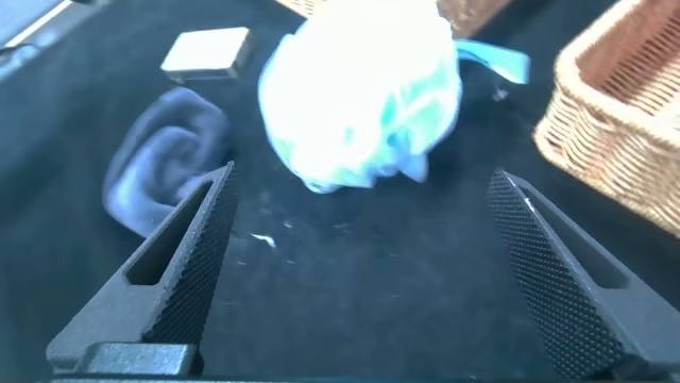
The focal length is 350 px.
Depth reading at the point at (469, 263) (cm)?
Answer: 22.1 cm
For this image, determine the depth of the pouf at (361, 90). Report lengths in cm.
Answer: 20.7 cm
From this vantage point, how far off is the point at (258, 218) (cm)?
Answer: 28.5 cm
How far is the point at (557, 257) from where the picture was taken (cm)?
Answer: 8.6 cm
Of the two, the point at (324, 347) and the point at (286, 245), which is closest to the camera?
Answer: The point at (324, 347)
